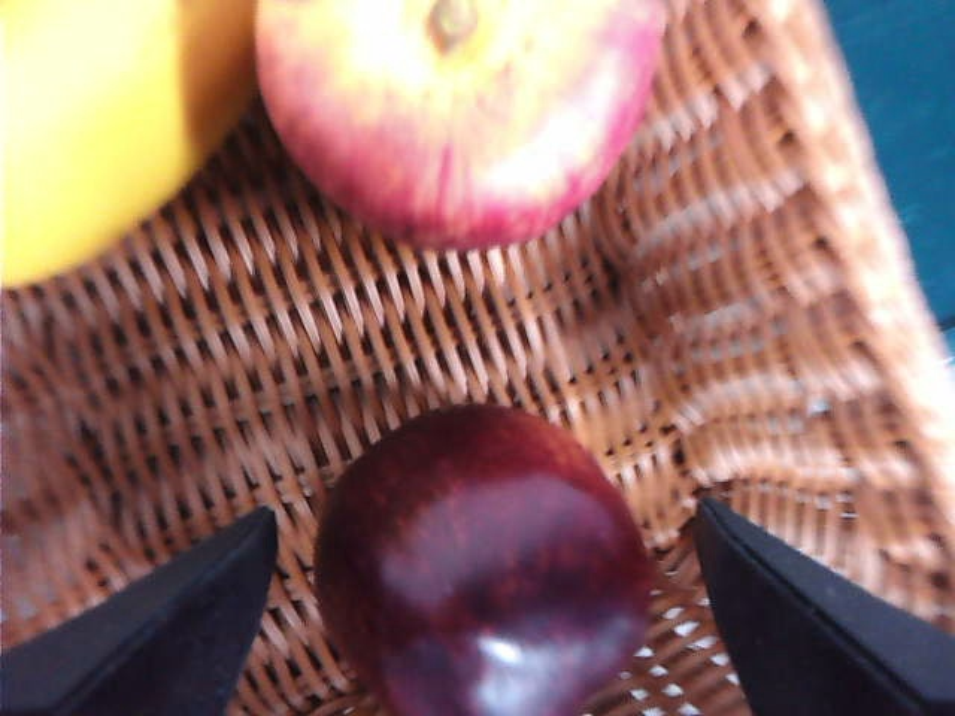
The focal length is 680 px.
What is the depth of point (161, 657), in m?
0.087
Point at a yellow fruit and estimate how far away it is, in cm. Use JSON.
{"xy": [90, 129], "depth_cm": 10.6}
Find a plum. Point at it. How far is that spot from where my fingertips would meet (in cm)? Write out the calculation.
Where the fingertips would meet: pixel (494, 521), depth ≈ 12.3 cm
Plum: pixel (485, 561), depth ≈ 10.6 cm
Ahead = object depth - fingertip depth = 10.6 - 12.3 = -1.7 cm
Right of the fingertips ≈ -0.1 cm
Down from the fingertips ≈ 0.2 cm
Distance = √(ahead² + right² + down²) = √((-1.7)² + (-0.1)² + 0.2²) = 1.7 cm
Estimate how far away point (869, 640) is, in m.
0.077
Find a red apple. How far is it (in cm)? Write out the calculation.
Pixel: (457, 112)
Opposite edges: (273, 124), (639, 124)
Size in the image = 639 - 273 = 366 px
Actual size ≈ 5.9 cm
Distance from the camera = focal length × actual size / size in the image = 680 × 5.9 / 366 = 11.0 cm
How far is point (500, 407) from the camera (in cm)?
13.1
